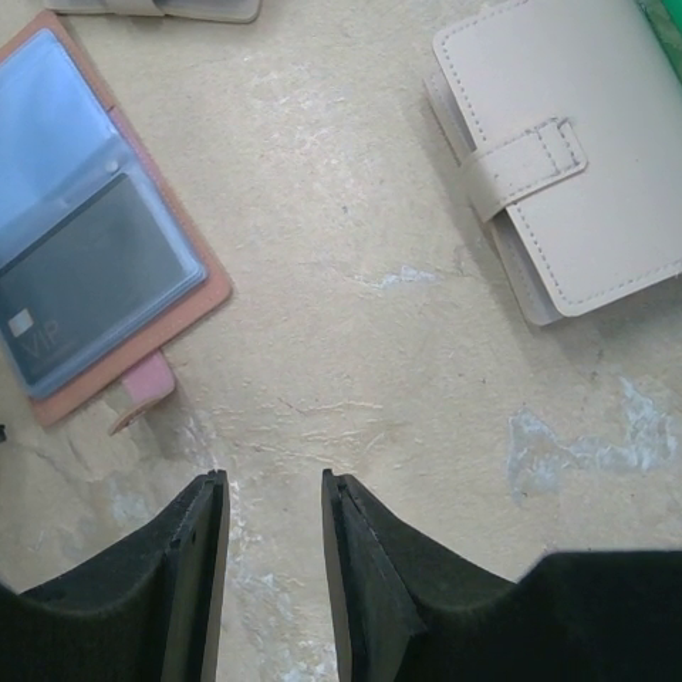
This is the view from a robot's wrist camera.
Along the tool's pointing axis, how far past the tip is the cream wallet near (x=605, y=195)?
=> roughly 9.0 centimeters
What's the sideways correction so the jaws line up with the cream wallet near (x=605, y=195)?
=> right by 10.5 centimeters
